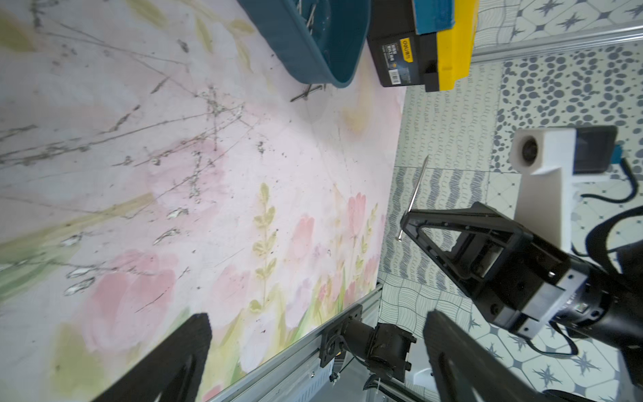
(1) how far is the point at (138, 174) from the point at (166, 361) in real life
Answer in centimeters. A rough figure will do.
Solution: 15 centimeters.
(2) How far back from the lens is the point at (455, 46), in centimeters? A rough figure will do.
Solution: 41 centimeters.
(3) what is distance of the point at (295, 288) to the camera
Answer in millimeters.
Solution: 364 millimeters.
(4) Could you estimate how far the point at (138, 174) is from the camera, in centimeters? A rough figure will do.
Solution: 17 centimeters.
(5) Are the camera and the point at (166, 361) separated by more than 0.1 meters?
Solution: No.
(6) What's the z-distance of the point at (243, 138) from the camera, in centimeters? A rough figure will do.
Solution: 24 centimeters.
